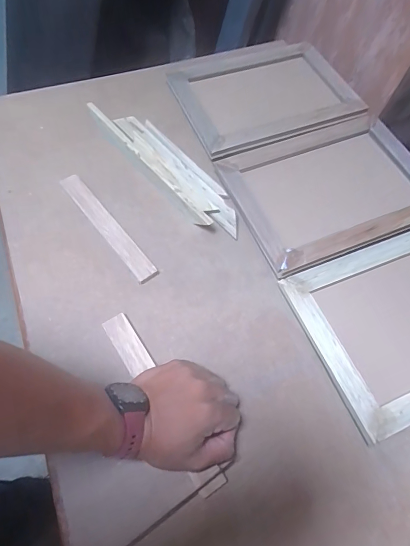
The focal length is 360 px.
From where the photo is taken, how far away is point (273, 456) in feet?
1.267

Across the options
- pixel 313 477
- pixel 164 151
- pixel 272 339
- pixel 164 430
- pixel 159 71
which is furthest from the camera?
pixel 159 71

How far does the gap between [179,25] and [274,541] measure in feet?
3.421

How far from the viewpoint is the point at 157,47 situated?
3.160 ft

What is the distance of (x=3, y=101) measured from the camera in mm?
591

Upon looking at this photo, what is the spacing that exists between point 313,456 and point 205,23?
98.7 cm

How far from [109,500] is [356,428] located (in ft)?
0.898

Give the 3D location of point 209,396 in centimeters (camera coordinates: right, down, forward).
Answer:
(0.5, 12.1, 35.0)

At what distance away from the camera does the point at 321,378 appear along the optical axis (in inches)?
16.83

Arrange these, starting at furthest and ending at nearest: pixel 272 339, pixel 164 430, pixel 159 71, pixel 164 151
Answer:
pixel 159 71 > pixel 164 151 > pixel 272 339 > pixel 164 430

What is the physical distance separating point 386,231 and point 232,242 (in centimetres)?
21.5

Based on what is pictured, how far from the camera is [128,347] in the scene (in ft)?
1.375

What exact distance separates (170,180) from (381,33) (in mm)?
451

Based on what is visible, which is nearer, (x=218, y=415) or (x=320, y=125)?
(x=218, y=415)

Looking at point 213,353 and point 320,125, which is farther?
point 320,125

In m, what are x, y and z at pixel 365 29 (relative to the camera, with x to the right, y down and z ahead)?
(0.284, -0.429, 0.631)

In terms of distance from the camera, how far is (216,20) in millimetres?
909

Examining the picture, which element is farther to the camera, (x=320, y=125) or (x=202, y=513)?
(x=320, y=125)

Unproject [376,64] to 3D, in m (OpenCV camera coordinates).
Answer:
(0.303, -0.367, 0.631)

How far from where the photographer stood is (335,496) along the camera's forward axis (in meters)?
0.371

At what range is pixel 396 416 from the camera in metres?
0.387

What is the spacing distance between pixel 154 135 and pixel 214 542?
1.750ft

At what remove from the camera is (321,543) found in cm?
35.1
